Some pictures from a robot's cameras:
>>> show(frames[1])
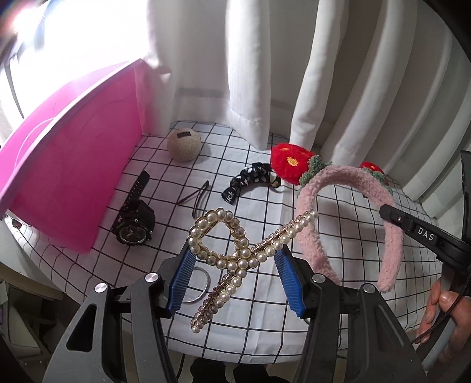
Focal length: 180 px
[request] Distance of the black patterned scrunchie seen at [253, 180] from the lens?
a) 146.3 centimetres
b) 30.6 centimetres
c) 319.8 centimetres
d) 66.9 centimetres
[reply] b
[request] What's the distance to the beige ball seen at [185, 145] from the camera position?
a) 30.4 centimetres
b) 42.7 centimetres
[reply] a
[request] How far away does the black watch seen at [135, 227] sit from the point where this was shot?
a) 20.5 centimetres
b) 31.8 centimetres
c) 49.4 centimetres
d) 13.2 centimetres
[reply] a
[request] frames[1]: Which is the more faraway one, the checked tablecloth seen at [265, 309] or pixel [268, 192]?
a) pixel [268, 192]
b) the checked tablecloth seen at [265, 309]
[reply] a
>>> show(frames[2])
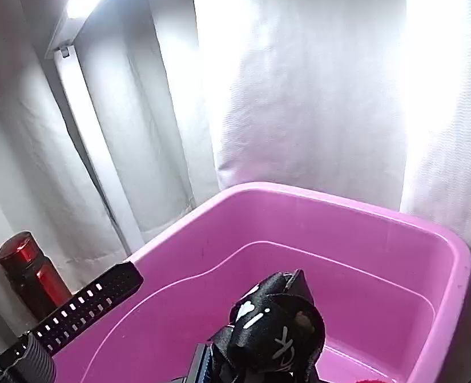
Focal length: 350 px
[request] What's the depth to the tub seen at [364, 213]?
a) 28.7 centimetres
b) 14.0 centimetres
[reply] a
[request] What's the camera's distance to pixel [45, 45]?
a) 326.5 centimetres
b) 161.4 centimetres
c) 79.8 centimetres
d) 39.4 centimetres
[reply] d
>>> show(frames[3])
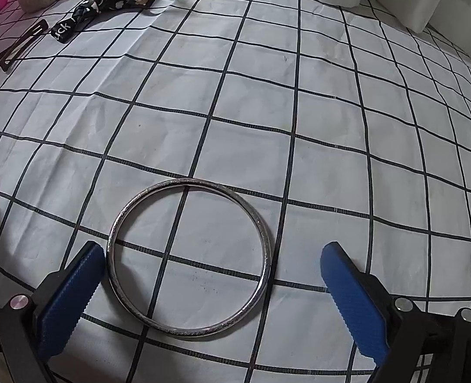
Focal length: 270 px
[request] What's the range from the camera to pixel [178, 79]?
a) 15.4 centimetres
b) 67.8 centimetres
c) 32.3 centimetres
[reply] a
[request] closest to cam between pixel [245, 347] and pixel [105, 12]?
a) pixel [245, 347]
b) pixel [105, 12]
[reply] a
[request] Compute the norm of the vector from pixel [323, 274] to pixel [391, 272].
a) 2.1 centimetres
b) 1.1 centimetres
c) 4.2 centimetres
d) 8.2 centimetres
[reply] c
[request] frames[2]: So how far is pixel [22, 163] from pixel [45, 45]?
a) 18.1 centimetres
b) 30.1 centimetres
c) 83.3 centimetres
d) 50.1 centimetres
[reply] a
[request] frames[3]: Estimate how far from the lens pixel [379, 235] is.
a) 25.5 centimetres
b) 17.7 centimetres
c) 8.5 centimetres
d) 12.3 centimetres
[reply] d
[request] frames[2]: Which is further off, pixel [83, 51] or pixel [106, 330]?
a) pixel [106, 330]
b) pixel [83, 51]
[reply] b
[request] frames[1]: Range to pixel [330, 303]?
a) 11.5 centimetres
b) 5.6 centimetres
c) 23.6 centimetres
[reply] b
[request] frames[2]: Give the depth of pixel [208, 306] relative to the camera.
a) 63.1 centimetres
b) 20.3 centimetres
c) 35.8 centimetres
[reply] c
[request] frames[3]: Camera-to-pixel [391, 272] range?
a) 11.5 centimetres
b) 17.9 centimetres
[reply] a
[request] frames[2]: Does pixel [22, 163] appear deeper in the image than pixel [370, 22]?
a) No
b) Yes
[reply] b
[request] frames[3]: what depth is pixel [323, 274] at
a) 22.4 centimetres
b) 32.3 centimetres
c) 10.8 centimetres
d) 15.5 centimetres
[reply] c
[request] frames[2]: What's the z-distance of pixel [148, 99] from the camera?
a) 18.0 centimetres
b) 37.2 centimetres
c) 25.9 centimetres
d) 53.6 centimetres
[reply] d
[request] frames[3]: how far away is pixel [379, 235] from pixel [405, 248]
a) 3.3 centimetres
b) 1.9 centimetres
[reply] b
